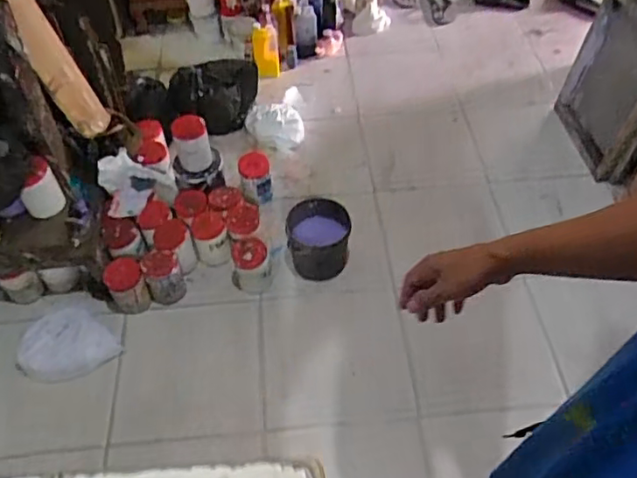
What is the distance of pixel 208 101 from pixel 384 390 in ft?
4.115

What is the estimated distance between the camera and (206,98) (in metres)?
2.183

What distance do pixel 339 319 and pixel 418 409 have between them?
0.374 meters

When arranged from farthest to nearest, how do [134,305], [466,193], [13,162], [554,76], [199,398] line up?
[554,76] > [466,193] > [134,305] > [199,398] > [13,162]

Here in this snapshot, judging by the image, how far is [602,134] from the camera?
2.033 meters

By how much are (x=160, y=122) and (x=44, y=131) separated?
0.559 m

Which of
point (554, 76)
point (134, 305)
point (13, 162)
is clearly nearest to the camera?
point (13, 162)

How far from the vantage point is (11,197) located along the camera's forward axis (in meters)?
1.571

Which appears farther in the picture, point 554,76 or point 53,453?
point 554,76

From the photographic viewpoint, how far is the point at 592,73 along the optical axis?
205.6 centimetres

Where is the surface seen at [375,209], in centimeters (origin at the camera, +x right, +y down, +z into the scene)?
(20.1, -10.3, 206.2)

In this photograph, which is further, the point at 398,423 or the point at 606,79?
the point at 606,79

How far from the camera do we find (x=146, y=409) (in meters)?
1.589

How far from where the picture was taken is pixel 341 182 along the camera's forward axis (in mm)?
2172

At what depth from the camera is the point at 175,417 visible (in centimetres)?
159.0

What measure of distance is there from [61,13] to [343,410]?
56.86 inches

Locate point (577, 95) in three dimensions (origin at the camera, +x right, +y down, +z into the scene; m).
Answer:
(1.025, -0.567, 2.329)

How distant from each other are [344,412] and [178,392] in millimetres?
462

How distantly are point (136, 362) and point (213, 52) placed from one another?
5.563 feet

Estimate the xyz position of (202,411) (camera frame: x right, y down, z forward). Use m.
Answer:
(-0.317, 0.471, 1.609)

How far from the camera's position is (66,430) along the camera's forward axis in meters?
1.557

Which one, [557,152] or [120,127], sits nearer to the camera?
[120,127]

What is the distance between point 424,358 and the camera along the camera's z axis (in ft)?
5.307
